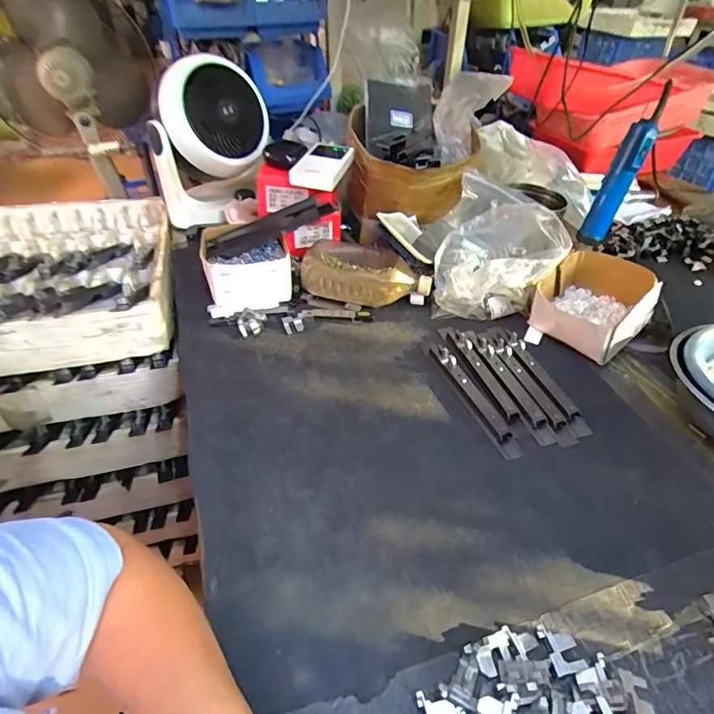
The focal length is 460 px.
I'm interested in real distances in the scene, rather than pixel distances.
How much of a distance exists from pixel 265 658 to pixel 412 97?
41.77 inches

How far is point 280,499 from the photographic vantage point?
472mm

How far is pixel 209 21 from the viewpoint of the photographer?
90.2 cm

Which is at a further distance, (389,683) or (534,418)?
(534,418)

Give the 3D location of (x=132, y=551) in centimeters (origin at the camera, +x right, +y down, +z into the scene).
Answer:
(-16.1, 13.9, 32.8)

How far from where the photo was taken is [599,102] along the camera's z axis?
97.9 cm

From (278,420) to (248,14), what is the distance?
2.822 feet

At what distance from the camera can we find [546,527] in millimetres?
456

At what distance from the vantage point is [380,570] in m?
0.419

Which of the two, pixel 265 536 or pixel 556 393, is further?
pixel 556 393

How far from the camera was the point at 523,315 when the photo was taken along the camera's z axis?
0.734 metres

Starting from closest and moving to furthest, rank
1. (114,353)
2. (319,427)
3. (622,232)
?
(319,427)
(114,353)
(622,232)

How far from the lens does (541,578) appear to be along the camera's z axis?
417mm

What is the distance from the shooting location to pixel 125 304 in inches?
25.39

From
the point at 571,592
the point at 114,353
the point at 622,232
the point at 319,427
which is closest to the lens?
the point at 571,592

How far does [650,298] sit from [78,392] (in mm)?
861

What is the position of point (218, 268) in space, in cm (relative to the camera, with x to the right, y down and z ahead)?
(-20.8, -13.3, 68.7)

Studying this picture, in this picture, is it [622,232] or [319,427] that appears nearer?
[319,427]

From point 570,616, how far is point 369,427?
269mm

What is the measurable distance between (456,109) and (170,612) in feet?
3.055

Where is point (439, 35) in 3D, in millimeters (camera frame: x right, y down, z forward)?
(252, -978, 1392)

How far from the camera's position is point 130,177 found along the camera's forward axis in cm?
145.8

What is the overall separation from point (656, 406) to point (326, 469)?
0.438 meters
